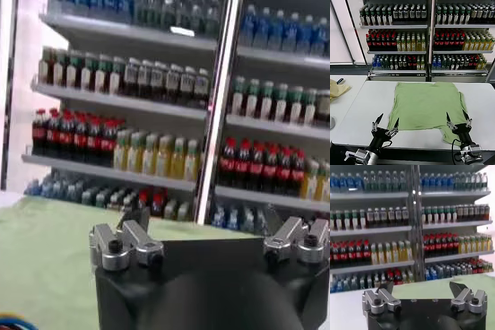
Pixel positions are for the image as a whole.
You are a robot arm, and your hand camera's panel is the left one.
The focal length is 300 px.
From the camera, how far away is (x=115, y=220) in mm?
477

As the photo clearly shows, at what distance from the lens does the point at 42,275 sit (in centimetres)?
34.5

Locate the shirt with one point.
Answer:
(15, 255)

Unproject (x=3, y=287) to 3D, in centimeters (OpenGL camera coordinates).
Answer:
(-15.9, -12.2, -32.4)

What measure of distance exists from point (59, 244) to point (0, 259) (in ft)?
0.206

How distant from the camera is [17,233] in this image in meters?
0.420

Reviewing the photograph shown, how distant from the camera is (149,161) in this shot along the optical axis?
991 millimetres

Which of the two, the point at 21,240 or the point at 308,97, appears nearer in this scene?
the point at 21,240

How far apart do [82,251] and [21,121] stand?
5.379ft

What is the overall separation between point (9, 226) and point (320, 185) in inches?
34.57

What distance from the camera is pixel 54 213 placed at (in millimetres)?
479

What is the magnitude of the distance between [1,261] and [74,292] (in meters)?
0.100

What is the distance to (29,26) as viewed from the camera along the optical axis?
175.0 centimetres

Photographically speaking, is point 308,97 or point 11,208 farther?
point 308,97

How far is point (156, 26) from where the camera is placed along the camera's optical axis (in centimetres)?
103.1

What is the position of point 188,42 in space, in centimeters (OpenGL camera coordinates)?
(8.1, 40.7, -99.2)

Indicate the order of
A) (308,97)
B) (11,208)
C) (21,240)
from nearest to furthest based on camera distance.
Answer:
1. (21,240)
2. (11,208)
3. (308,97)

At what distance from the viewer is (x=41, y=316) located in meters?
0.290
